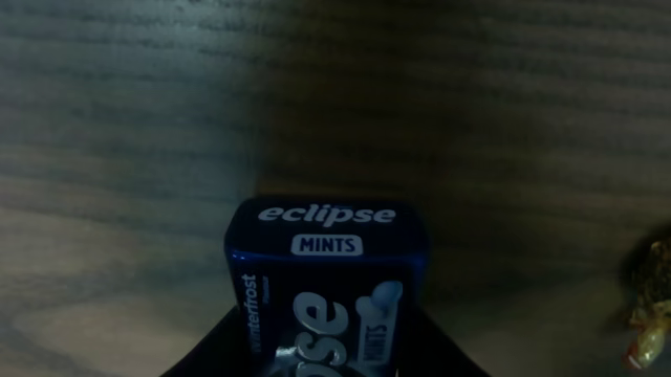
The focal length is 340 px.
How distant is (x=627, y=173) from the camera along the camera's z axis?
7.8 centimetres

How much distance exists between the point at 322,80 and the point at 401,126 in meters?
0.019

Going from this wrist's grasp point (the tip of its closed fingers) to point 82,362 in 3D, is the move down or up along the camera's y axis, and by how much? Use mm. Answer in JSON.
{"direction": "down", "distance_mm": 23}

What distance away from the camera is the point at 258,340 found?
67mm

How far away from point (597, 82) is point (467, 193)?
1.32 inches

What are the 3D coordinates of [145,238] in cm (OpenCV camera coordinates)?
(-4.7, 1.2, 8.6)

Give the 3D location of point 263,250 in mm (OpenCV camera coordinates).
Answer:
(-12, 11, 61)

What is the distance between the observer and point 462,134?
0.074 m

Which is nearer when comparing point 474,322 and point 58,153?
point 58,153

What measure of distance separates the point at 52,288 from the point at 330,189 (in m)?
0.082

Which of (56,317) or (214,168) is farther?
(56,317)

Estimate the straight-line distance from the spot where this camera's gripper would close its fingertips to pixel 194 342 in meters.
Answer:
0.045

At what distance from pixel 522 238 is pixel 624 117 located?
3.4 cm

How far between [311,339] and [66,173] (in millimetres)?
67

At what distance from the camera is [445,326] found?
0.100 metres

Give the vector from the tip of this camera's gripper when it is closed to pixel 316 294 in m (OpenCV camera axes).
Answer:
(-0.004, -0.012, -0.037)

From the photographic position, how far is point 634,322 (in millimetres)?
93

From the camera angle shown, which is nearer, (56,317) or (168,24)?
(168,24)

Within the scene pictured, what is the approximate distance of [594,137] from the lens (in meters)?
0.074

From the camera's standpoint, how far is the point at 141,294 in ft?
0.309

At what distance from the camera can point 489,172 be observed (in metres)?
0.078

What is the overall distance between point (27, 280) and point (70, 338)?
0.076 feet

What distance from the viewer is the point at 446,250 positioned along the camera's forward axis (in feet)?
0.286

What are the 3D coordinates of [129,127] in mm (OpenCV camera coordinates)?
(-44, -14, 73)

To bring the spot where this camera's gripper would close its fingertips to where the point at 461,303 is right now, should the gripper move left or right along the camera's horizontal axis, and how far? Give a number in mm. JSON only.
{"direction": "right", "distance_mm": 35}
